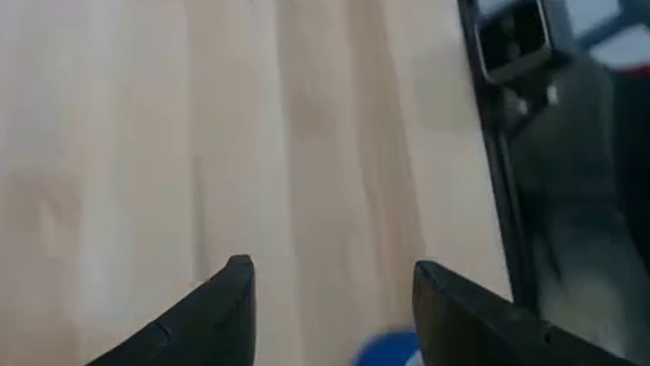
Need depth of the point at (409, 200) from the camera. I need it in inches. 11.2in.
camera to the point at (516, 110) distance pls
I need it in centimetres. 36.0cm.
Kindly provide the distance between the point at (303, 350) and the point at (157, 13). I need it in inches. Looks like 6.5in.
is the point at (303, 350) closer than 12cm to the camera No.
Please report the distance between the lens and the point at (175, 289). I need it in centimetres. Looks like 20.1cm.
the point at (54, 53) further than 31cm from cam No.
